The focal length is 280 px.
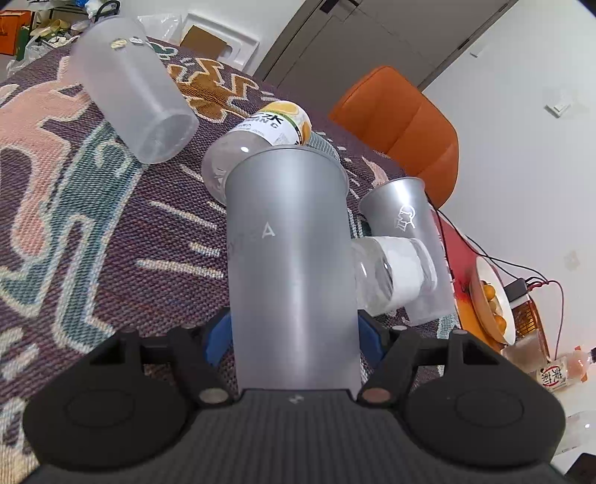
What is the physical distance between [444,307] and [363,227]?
0.431 ft

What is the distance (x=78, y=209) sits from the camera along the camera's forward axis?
0.140m

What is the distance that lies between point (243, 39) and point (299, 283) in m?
1.584

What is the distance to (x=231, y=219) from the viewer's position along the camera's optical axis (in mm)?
130

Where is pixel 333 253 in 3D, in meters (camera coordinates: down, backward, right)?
(0.002, -0.122, 0.017)

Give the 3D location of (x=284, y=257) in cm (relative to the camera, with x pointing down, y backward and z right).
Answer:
(0.4, -11.4, -0.4)

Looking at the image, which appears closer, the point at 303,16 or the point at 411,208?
the point at 411,208

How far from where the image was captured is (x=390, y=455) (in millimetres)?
40

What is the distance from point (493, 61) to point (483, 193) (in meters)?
0.798

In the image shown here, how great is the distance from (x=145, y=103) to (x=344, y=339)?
196 mm

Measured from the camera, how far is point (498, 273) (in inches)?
27.58

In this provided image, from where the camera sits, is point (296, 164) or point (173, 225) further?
point (173, 225)

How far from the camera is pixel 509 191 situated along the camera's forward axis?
2.561 ft

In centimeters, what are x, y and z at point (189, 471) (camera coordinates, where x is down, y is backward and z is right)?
(4.0, -3.5, -1.9)

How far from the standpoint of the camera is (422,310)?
0.246 meters

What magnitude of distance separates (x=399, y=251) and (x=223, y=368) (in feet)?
0.494

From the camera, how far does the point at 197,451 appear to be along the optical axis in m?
0.041

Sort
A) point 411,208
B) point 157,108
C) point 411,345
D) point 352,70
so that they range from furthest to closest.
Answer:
point 352,70
point 411,208
point 157,108
point 411,345

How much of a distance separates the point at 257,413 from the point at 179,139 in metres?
0.196

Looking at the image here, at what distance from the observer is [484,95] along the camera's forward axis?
940 mm

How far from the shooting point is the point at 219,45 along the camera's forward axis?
1.152 metres

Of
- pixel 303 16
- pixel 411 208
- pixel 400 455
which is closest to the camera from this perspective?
pixel 400 455

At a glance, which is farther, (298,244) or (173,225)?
(173,225)
